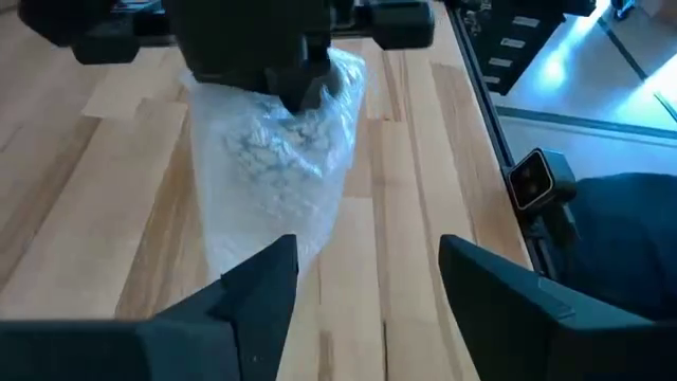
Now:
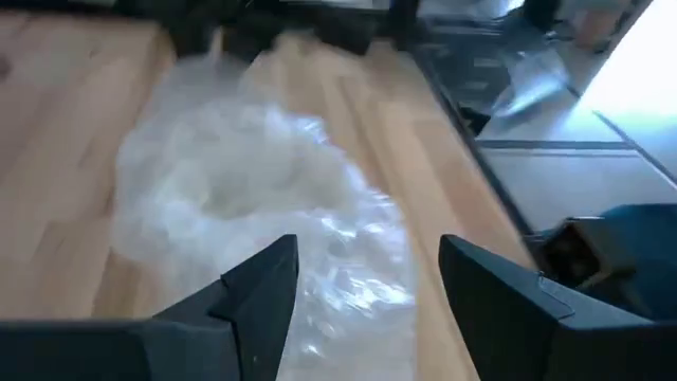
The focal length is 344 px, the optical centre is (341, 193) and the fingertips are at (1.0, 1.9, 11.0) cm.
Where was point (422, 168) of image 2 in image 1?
[432, 104]
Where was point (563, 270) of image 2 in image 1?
[518, 190]
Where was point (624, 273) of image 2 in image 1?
[567, 194]
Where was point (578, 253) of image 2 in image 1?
[535, 177]
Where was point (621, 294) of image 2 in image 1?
[562, 214]
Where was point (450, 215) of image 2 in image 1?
[448, 154]
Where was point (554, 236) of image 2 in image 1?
[521, 163]
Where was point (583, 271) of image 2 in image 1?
[535, 191]
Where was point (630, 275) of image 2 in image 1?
[572, 197]
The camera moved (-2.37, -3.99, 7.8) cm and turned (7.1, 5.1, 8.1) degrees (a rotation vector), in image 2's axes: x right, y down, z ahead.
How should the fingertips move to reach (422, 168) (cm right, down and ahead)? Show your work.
In image 1: (432, 104)
Lens distortion: small
Without the rotation = (432, 104) rotated by (-7.1, -5.1, -8.1) degrees = (388, 140)
Shift in x = 388 − 422 = -34 px
Pixels from centre = 388 − 341 = 47 px
Depth = (focal length × move right − pixels from centre × move ahead) ÷ shift = (344 × (-2.37) − 47 × 7.8) ÷ (-34) = (-815.28 − 366.6) ÷ (-34) = -1181.88 ÷ (-34) = 34.8 cm
Right of the camera = (x − centre x) × depth ÷ focal length = (422 − 341) × 34.8 ÷ 344 = 8.2 cm
Down from the camera = (y − centre y) × depth ÷ focal length = (168 − 193) × 34.8 ÷ 344 = -2.5 cm
Offset = (right, down, depth) − fingertips = (8.2, -2.5, 34.8) − (1.0, 1.9, 11.0) = (7.2, -4.4, 23.8) cm
Would closing now pinch that exact spot? no
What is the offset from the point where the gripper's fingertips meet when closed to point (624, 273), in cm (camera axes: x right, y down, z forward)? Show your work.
In image 1: (567, 194)
Lens distortion: small
Without the rotation = (567, 194) rotated by (-7.1, -5.1, -8.1) degrees = (527, 207)
Shift in x = 527 − 624 = -97 px
Pixels from centre = 527 − 341 = 186 px
Depth = (focal length × move right − pixels from centre × move ahead) ÷ shift = (344 × (-2.37) − 186 × 7.8) ÷ (-97) = (-815.28 − 1450.8) ÷ (-97) = -2266.08 ÷ (-97) = 23.4 cm
Right of the camera ≈ 19.6 cm
Down from the camera ≈ 5.5 cm
Offset = (right, down, depth) − fingertips = (19.6, 5.5, 23.4) − (1.0, 1.9, 11.0) = (18.6, 3.6, 12.4) cm
Would closing now pinch that exact spot? no
